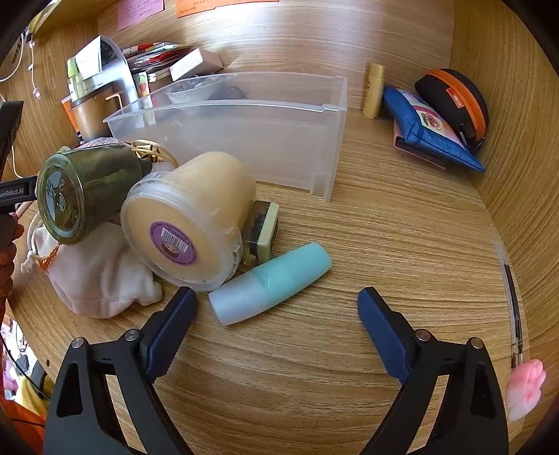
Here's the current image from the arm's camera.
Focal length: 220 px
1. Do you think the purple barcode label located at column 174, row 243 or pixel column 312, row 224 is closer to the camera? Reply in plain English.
Going with the purple barcode label located at column 174, row 243.
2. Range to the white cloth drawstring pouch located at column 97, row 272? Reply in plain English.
Close to 8.9 cm.
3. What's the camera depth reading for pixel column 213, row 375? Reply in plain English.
I'd say 8.9 cm.
